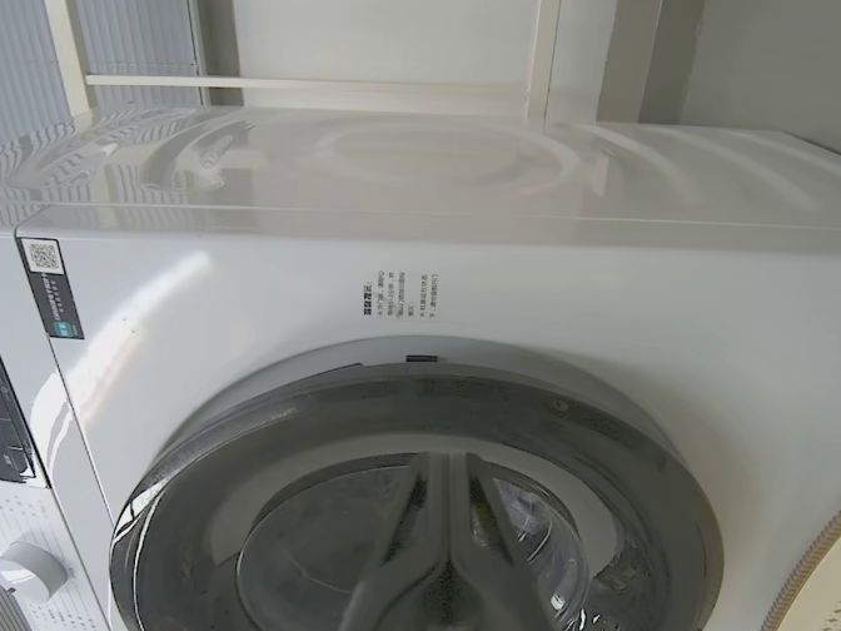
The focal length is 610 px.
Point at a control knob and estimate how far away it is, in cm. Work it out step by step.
Location: (30, 569)
Endpoints: (6, 549), (52, 595)
Apparent span = sqrt((52 - 6)^2 + (595 - 549)^2) = 65 px
Actual span ≈ 5.2 cm
Depth = focal length * actual span / apparent span = 610 * 5.2 / 65 = 48.8 cm
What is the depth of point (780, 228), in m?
0.396
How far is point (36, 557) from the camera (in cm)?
48.3
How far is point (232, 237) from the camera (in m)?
0.353
